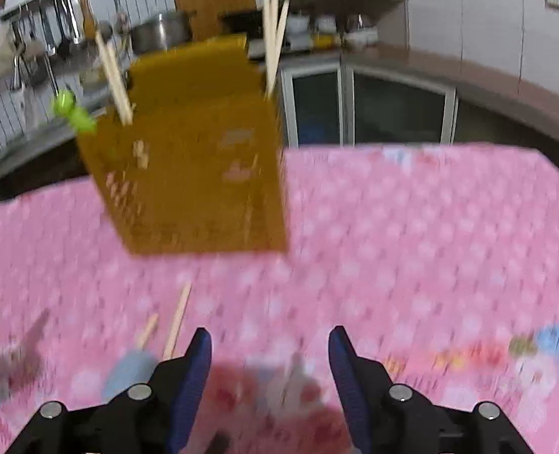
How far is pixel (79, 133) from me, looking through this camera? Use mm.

approx. 191 mm

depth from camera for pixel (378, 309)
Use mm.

approx. 201 mm

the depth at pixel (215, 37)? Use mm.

approx. 1343 mm

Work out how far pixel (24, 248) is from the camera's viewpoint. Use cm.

approx. 30.0 cm

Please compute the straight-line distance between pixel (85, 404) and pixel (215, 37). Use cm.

approx. 162.1 cm

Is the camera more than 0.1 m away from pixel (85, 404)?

yes

